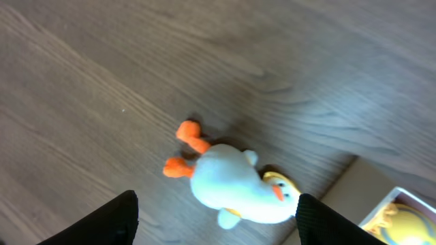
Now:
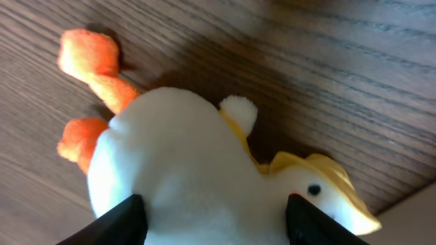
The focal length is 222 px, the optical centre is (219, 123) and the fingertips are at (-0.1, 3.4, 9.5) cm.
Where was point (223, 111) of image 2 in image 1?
[243, 154]
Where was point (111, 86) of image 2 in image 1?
[198, 142]
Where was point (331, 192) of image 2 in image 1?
[287, 185]
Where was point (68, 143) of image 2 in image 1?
[171, 166]
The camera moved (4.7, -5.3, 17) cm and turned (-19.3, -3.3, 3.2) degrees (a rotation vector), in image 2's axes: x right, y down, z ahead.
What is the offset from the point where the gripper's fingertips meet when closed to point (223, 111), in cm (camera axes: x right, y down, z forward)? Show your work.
Match in image 1: (243, 154)
Lens distortion: small
With the camera's turn undone = (243, 154) rotated by (19.3, 3.3, -3.2) degrees = (256, 77)
Parallax in y = 77 − 111 = -34 px
Pixels from centre = 77 − 123 = -46 px
Depth = (focal length × move down − pixels from centre × move ahead) ÷ parallax = (222 × (-5.3) − (-46) × 17) ÷ (-34) = (-1176.6 − (-782)) ÷ (-34) = -394.6 ÷ (-34) = 11.6 cm
Right of the camera = (x − centre x) × depth ÷ focal length = (223 − 219) × 11.6 ÷ 222 = 0.2 cm
Down from the camera = (y − centre y) × depth ÷ focal length = (111 − 123) × 11.6 ÷ 222 = -0.6 cm
Offset = (right, down, depth) − fingertips = (0.2, -0.6, 11.6) − (-0.1, 3.4, 9.5) = (0.3, -4.0, 2.1) cm
Between the fingers? no
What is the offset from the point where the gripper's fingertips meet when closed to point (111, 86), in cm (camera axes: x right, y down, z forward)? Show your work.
Match in image 1: (198, 142)
Lens distortion: small
With the camera's turn undone = (198, 142) rotated by (19.3, 3.3, -3.2) degrees = (210, 67)
Parallax in x = 210 − 111 = 99 px
Pixels from centre = 210 − 219 = -9 px
Depth = (focal length × move right − pixels from centre × move ahead) ÷ parallax = (222 × 4.7 − (-9) × 17) ÷ 99 = (1043.4 − (-153)) ÷ 99 = 1196.4 ÷ 99 = 12.1 cm
Right of the camera = (x − centre x) × depth ÷ focal length = (111 − 219) × 12.1 ÷ 222 = -5.9 cm
Down from the camera = (y − centre y) × depth ÷ focal length = (86 − 123) × 12.1 ÷ 222 = -2.0 cm
Offset = (right, down, depth) − fingertips = (-5.9, -2.0, 12.1) − (-0.1, 3.4, 9.5) = (-5.8, -5.4, 2.6) cm
Between the fingers? no
